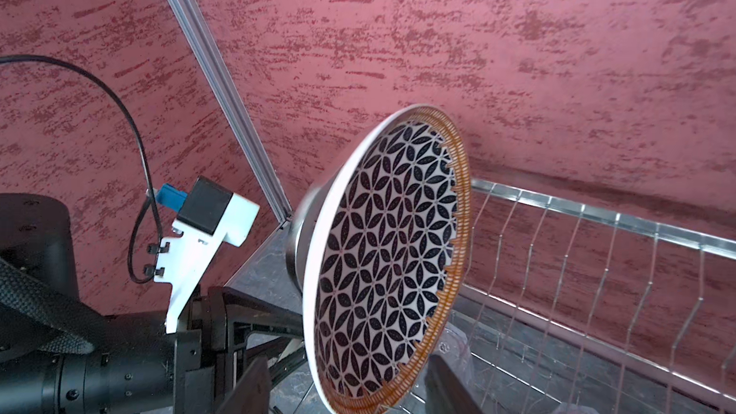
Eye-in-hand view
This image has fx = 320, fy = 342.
(1) After a horizontal flip of this frame, like a selfie preview, where would the dish rack @ (632, 228) appear: right or left?
Solution: left
(2) After a quarter turn to the right, which edge would the dish rack @ (632, 228) be closer to, the top or bottom?
Solution: bottom
